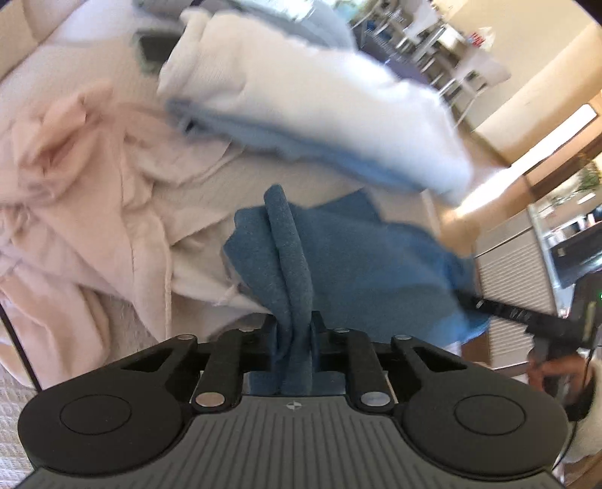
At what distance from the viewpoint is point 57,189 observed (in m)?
0.119

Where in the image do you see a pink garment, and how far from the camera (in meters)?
[75, 196], 0.128 meters

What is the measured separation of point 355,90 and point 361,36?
747mm

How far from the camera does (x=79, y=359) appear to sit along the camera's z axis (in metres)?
0.120

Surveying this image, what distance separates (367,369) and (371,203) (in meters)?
0.195

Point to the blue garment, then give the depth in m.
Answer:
(358,263), 0.185 m

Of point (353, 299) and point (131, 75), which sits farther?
point (131, 75)

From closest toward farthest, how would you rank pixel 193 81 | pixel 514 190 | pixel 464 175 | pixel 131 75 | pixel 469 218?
pixel 193 81
pixel 131 75
pixel 464 175
pixel 469 218
pixel 514 190

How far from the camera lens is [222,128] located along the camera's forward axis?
19.8cm

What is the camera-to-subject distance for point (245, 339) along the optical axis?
9.8 centimetres

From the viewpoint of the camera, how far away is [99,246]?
0.430 ft

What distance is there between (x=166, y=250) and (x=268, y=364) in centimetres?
9.7

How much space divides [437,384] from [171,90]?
21.7cm

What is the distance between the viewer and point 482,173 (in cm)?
189.6

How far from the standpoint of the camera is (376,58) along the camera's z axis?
0.652 m

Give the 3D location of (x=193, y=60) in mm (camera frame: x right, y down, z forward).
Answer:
(-67, -128, 148)

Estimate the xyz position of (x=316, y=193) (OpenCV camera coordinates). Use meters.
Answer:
(0.021, -0.051, 0.244)

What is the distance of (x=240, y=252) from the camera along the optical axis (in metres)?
0.150

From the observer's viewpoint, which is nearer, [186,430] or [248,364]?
[186,430]
